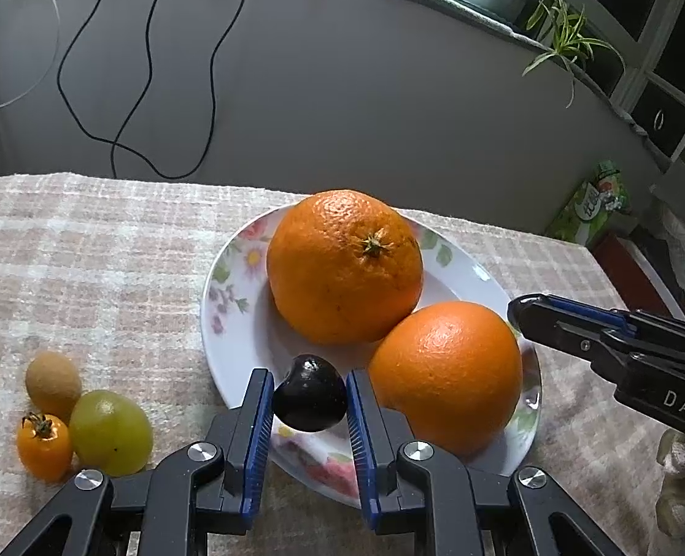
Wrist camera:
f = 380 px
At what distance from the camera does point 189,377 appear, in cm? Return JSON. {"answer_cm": 15.8}
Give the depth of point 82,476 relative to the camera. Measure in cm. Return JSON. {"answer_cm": 6.1}
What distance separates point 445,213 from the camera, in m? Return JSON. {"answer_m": 0.746}
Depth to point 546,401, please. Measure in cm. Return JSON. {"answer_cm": 21.9}
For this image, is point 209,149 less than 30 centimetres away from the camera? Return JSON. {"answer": false}
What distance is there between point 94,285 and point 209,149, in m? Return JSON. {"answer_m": 0.402}
